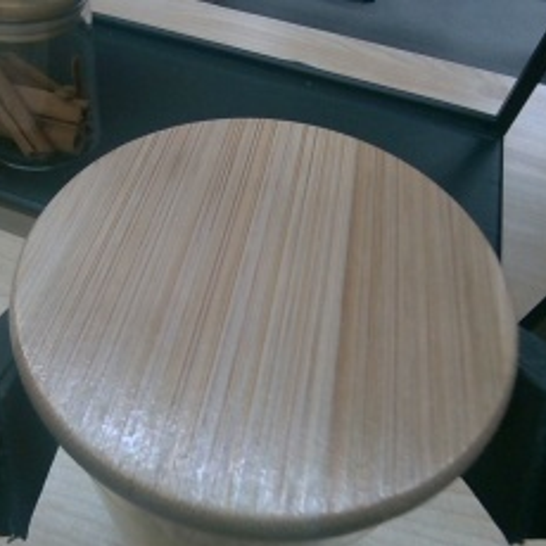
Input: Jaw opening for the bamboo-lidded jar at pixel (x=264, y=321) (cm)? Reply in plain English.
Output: Edge to edge, the bamboo-lidded jar at pixel (x=264, y=321) spans 6.8 cm.
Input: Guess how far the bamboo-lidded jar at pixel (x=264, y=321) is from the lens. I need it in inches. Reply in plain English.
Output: Measured from the camera, the bamboo-lidded jar at pixel (x=264, y=321) is 2.7 in away.
